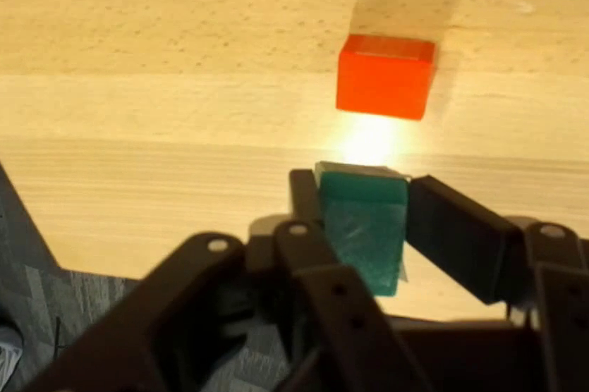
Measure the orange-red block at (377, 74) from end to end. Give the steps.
Real size ~ 3.8 cm
Edge pixels: (337, 69), (430, 81)
Size in the image = sqrt((430 - 337)**2 + (81 - 69)**2) = 94 px
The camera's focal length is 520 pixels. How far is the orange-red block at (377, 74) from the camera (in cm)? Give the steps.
Depth = focal length * real size / size in the image = 520 * 3.8 / 94 = 21.0 cm
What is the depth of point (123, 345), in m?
0.087
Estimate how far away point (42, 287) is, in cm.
208.2
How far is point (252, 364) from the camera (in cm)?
208.4
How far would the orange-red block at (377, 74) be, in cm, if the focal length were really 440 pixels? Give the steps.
Depth = focal length * real size / size in the image = 440 * 3.8 / 94 = 17.8 cm
